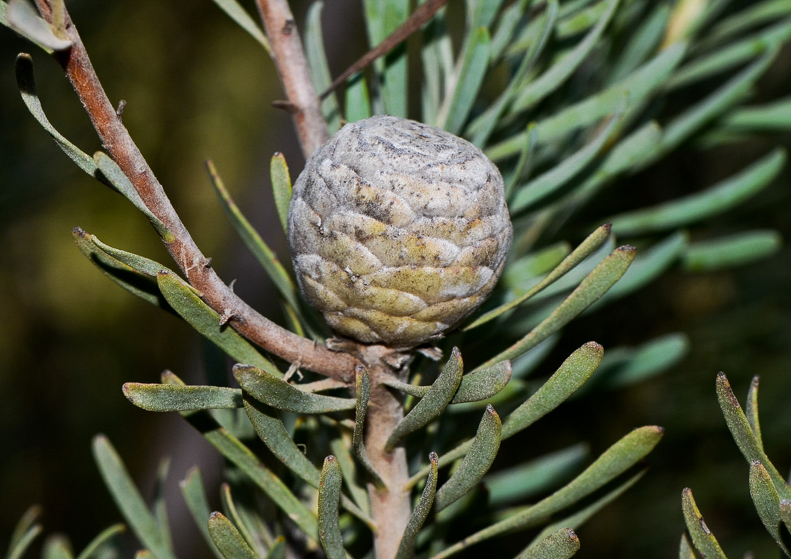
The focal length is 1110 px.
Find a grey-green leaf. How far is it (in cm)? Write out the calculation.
Pixel: (702, 200)
Edge pixels: (616, 233), (784, 164)
Size in the image = √((784 - 616)² + (233 - 164)²) = 182 px
Real size ≈ 2.0 cm
Distance from the camera = focal length · real size / size in the image = 1110 · 2.0 / 182 = 12.2 cm
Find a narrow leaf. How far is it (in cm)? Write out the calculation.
Pixel: (596, 104)
Edge pixels: (492, 159), (685, 49)
Size in the image = √((685 - 492)² + (159 - 49)²) = 222 px
Real size ≈ 2.3 cm
Distance from the camera = focal length · real size / size in the image = 1110 · 2.3 / 222 = 11.5 cm
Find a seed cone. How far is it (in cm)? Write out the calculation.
Pixel: (397, 230)
Edge pixels: (377, 343), (416, 122)
Size in the image = √((416 - 377)² + (343 - 122)²) = 224 px
Real size ≈ 1.8 cm
Distance from the camera = focal length · real size / size in the image = 1110 · 1.8 / 224 = 8.9 cm
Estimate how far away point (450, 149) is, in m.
0.093
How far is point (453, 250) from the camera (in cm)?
9.1
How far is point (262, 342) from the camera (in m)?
0.093
